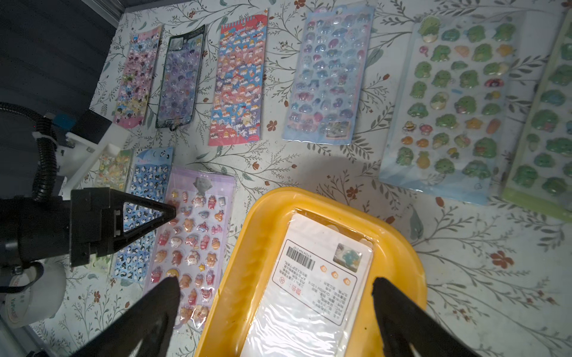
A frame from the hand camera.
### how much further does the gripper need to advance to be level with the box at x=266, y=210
approximately 4.7 in

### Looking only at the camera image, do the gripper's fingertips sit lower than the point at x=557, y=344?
no

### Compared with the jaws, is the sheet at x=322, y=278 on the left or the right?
right

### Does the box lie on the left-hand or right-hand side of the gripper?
left

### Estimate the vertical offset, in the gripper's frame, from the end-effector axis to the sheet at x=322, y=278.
4.3 in down

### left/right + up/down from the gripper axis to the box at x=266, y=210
0.5 in left / 1.7 in down

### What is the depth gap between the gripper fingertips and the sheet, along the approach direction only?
approximately 3.6 in

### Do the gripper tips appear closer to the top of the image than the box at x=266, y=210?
no

